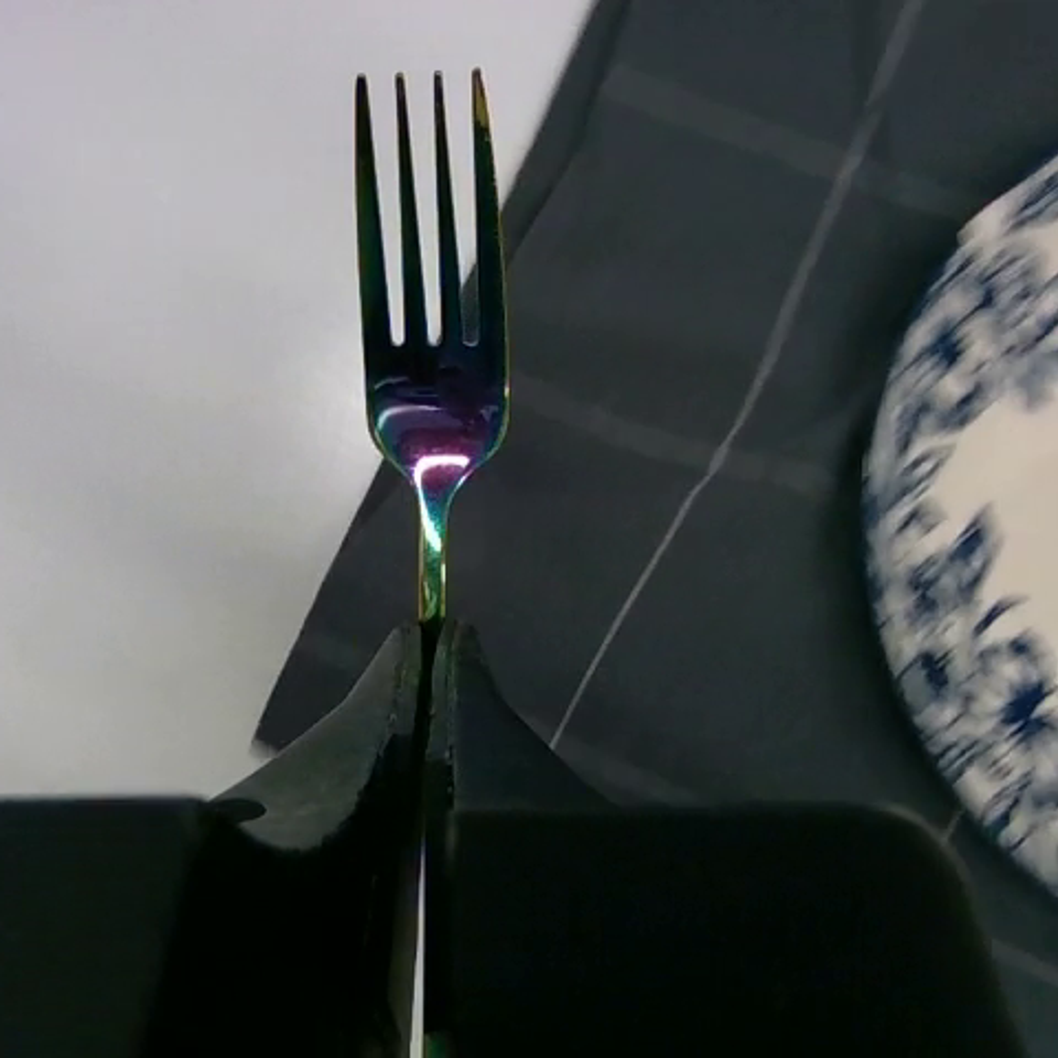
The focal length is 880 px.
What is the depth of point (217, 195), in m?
0.255
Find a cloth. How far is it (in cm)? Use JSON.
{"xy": [754, 175], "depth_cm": 22.8}
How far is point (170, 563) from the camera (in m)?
0.251
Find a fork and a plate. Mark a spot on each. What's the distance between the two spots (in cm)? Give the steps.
Fork: pixel (435, 395), depth ~ 14.2 cm
Plate: pixel (1019, 452), depth ~ 21.3 cm
Offset in the image plane ~ 14.1 cm
Depth offset = 21.3 - 14.2 = 7.1 cm
Straight-line distance = sqrt(offset in the image plane**2 + depth offset**2) = sqrt(14.1**2 + 7.1**2) = 15.8 cm
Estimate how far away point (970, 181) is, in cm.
22.0
